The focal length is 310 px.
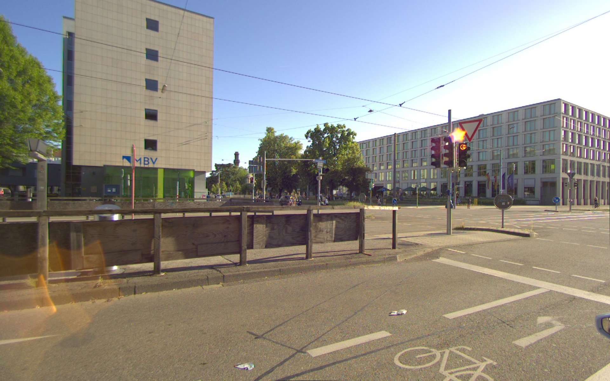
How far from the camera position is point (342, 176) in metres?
61.2

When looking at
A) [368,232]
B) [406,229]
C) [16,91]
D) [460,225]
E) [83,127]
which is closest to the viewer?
[368,232]

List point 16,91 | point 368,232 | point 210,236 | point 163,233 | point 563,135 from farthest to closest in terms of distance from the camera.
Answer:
point 563,135 → point 16,91 → point 368,232 → point 210,236 → point 163,233

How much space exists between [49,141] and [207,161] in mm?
15301

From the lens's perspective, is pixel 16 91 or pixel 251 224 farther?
pixel 16 91

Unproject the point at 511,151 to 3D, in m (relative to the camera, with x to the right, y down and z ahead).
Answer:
(50.97, -10.02, 78.31)

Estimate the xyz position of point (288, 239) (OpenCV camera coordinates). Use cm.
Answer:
(-38, 92, 631)

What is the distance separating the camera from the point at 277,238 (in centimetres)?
618

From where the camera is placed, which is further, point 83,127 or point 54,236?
point 83,127

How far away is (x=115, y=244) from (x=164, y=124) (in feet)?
117

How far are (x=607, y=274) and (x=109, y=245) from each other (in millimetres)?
9006

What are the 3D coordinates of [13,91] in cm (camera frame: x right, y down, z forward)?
(-2093, -694, 2226)

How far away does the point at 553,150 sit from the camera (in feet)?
230

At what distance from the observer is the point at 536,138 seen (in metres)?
73.2

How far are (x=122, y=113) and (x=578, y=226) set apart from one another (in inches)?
1561

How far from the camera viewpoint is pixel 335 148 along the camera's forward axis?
6669 cm

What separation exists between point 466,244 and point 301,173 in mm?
63678

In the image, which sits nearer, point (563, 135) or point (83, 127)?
point (83, 127)

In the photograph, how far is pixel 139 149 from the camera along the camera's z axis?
115ft

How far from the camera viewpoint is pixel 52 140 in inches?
1147

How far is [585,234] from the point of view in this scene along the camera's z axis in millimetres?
11971

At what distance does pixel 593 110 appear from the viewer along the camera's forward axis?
80.0 metres

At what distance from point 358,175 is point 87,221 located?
5438 centimetres
